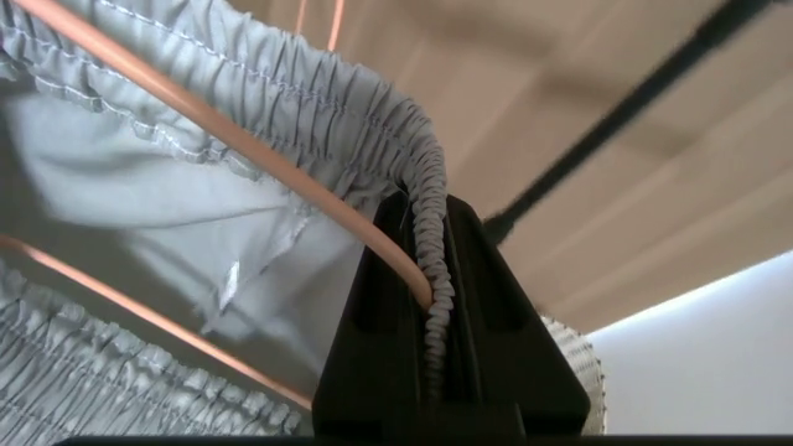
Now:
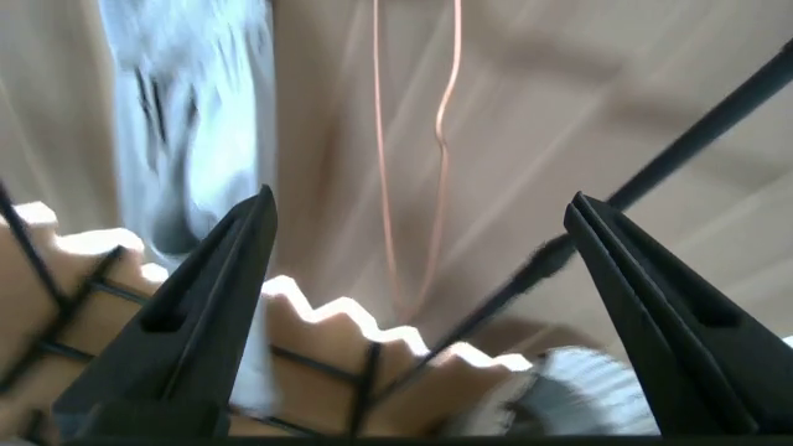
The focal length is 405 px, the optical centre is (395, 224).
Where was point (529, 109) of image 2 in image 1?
[466, 84]
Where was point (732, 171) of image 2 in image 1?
[657, 143]
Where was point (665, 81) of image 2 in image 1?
[595, 55]
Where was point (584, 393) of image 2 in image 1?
hidden
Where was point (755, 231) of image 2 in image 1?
[676, 199]
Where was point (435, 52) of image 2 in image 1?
[366, 24]
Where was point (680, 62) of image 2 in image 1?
[608, 37]
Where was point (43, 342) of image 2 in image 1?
out of view
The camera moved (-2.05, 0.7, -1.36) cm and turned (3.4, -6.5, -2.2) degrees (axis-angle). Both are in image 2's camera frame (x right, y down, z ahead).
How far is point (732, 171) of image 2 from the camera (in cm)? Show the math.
Same point in image 1: (657, 143)
Lens distortion: small
With the camera's turn undone = (657, 143) rotated by (-3.4, 6.5, 2.2) degrees = (727, 174)
Disparity in x = 727 − 732 = -5 px, too small to triangulate
Estimated depth ≈ 62.4 cm
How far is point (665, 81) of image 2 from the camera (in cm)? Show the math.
Same point in image 1: (595, 55)
Lens distortion: small
With the camera's turn undone = (595, 55) rotated by (-3.4, 6.5, 2.2) degrees = (657, 81)
Disparity in x = 657 − 665 = -8 px, too small to triangulate
Estimated depth ≈ 50.1 cm
